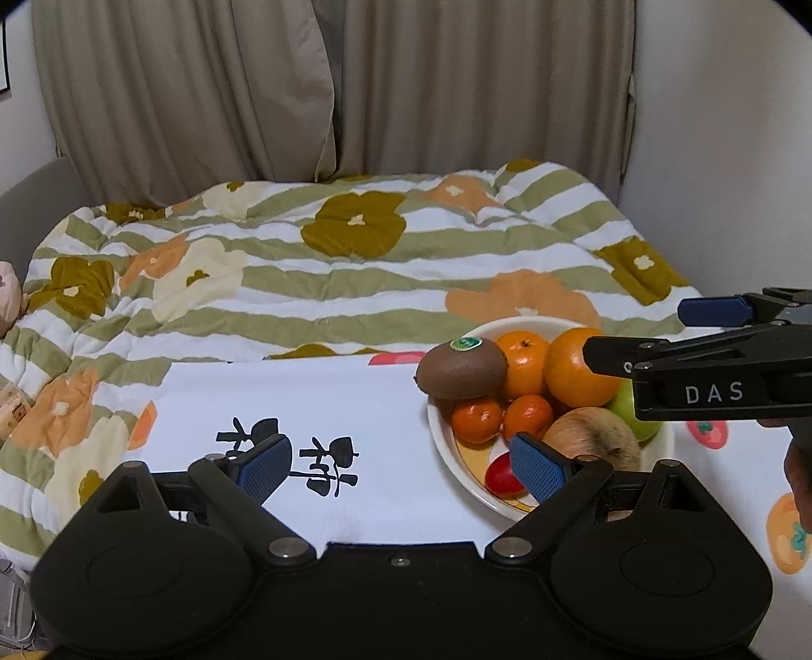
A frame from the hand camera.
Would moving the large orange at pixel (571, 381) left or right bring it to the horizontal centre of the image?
Left
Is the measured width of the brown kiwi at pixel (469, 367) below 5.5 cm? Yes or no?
Yes
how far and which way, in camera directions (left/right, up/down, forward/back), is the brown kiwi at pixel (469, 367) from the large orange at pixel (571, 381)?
Left 7.0 cm; up 0.9 cm; forward 1.3 cm
